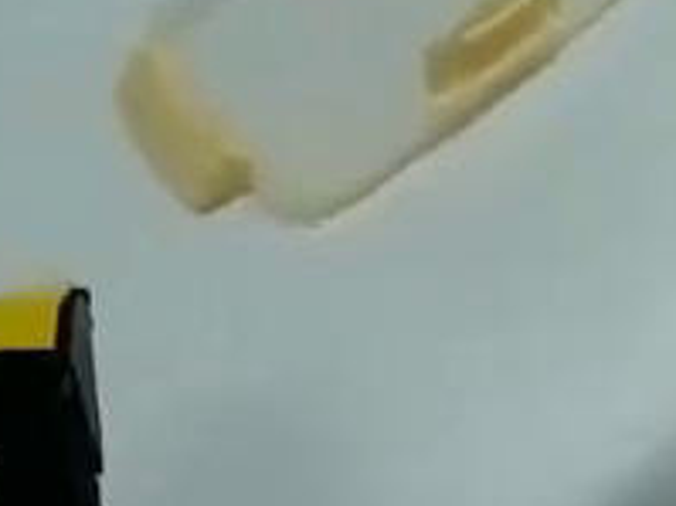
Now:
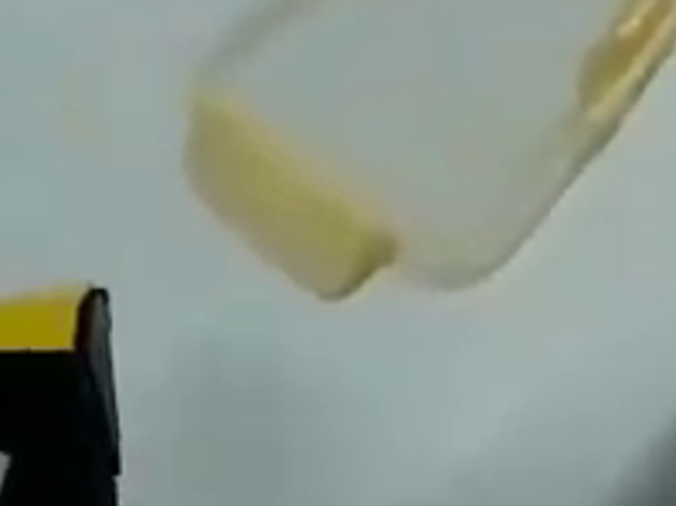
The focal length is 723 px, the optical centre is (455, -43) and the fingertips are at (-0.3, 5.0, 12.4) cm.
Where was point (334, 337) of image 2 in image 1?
[194, 245]
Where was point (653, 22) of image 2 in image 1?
[512, 33]
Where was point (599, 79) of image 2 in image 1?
[447, 73]
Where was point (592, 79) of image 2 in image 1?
[439, 72]
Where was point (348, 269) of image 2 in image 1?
[216, 193]
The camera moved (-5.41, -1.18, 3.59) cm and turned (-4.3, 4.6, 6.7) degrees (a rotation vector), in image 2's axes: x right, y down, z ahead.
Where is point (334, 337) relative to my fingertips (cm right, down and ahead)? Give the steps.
Match in image 1: (194, 245)
Lens distortion: too large to triangulate
Estimated depth ≈ 15.4 cm
Right of the camera ≈ -2.9 cm
Down from the camera ≈ 9.1 cm
From the fingertips = (right, down, depth) - fingertips = (-2.9, 9.1, 15.4) - (-0.3, 5.0, 12.4) = (-2.6, 4.1, 3.0) cm
If I closed now, would that point be between the fingertips? no
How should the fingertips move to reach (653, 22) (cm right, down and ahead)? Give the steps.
Match in image 1: (512, 33)
Lens distortion: small
Corrected for the turn = (512, 33) rotated by (4.3, -4.6, -6.7) degrees = (459, -25)
Disparity in x = 459 - 653 = -194 px
Pixels from centre = 459 - 455 = 4 px
Depth = (focal length · move right - pixels from centre · move ahead) / disparity = (723 · (-5.41) - 4 · 3.59) / (-194) = (-3911.43 - 14.36) / (-194) = -3925.79 / (-194) = 20.2 cm
Right of the camera ≈ 5.7 cm
Down from the camera ≈ 1.9 cm
From the fingertips = (right, down, depth) - fingertips = (5.7, 1.9, 20.2) - (-0.3, 5.0, 12.4) = (6.0, -3.1, 7.8) cm
If I closed now, would that point be between the fingertips? no
